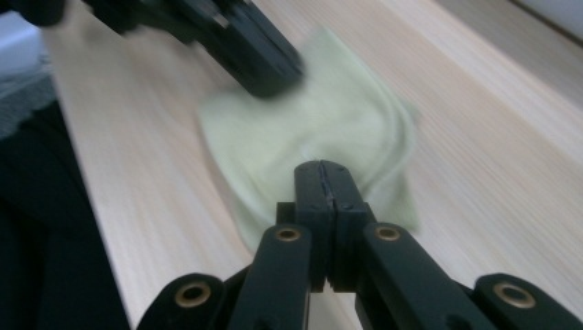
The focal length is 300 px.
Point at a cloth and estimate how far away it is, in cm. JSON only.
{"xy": [330, 124], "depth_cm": 14.3}
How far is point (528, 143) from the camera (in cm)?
13.3
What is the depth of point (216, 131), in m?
0.151
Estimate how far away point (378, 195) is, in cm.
11.7
